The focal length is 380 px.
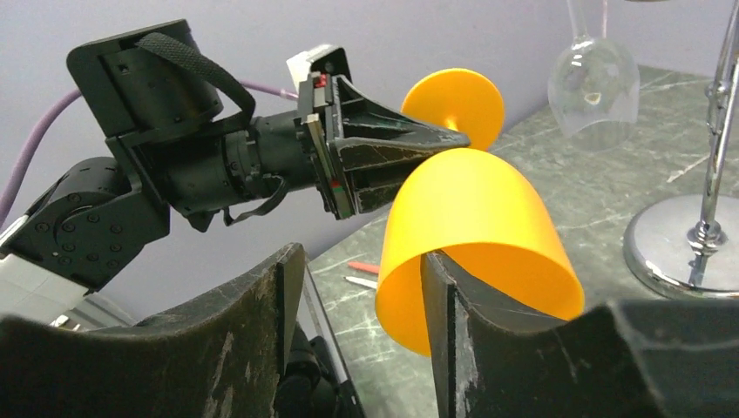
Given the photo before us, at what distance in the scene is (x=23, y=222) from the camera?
8.82 inches

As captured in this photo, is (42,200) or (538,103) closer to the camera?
(42,200)

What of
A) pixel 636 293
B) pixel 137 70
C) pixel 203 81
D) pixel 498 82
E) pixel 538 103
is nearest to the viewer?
pixel 137 70

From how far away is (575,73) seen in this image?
30.3 centimetres

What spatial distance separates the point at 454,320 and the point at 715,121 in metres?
0.338

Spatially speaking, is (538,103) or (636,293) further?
(538,103)

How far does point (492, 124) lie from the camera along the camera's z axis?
0.271 metres

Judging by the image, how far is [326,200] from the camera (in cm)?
25.2

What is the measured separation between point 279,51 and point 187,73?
0.329 metres

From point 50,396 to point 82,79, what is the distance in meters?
0.236

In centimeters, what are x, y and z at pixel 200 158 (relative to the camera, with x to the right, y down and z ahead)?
(-11.7, -3.2, 25.0)

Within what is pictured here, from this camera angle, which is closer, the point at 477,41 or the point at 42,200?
the point at 42,200

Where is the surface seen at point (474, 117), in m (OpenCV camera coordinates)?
(0.070, -0.063, 0.269)

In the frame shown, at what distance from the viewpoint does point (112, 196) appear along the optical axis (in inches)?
9.13

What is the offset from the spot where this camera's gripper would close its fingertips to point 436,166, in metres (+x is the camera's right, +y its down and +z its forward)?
(0.036, -0.039, 0.041)

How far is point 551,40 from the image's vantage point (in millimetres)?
682

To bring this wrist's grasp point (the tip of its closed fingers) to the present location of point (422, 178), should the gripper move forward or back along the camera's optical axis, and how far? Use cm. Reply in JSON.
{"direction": "forward", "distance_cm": 3.7}

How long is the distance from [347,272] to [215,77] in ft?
1.430

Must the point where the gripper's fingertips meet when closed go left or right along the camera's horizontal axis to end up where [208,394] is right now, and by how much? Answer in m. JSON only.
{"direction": "left", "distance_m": 0.024}

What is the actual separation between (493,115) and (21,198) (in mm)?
597

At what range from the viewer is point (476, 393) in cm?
7.0

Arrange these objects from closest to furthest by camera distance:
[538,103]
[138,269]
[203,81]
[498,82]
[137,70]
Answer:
[137,70], [203,81], [138,269], [498,82], [538,103]

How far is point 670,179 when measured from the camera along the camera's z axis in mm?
487

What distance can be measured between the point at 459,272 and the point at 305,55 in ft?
0.878

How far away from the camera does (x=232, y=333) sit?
0.254 ft

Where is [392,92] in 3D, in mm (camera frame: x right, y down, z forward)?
(26, -186, 613)

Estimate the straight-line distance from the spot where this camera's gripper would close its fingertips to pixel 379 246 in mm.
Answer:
481
